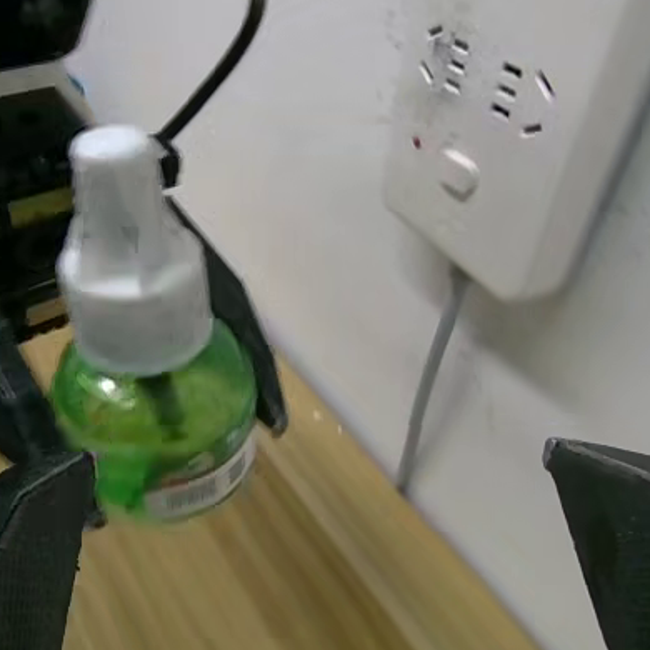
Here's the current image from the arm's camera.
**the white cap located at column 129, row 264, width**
2.4 centimetres

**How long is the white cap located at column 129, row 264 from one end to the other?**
4.4 centimetres

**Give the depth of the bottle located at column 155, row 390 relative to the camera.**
12.3 centimetres

